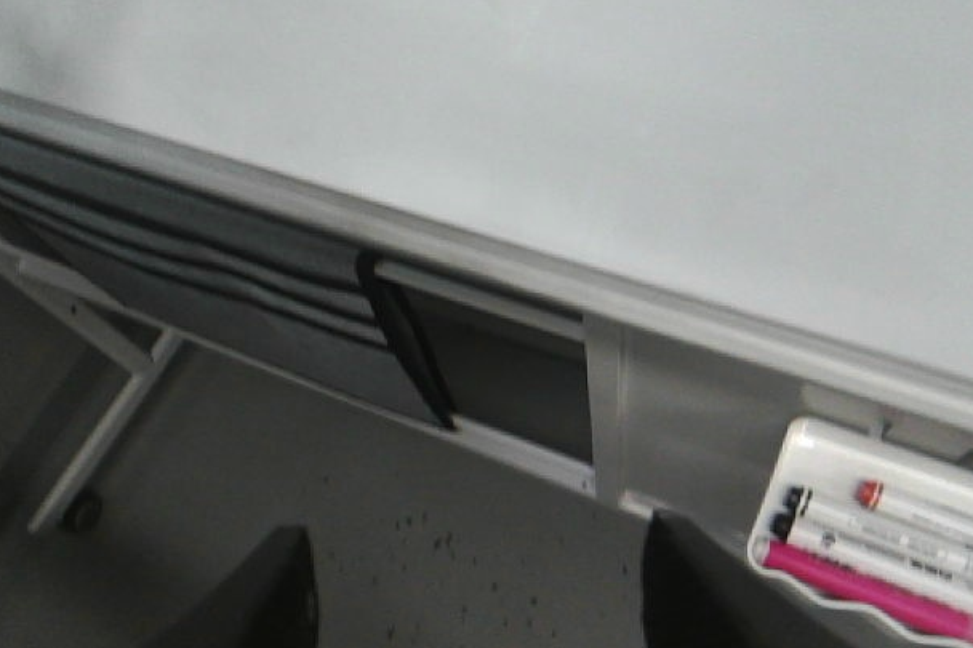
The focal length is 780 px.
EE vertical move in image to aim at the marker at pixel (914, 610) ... down
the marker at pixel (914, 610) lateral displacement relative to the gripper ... right 20.3cm
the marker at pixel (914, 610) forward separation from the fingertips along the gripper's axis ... 20.1cm
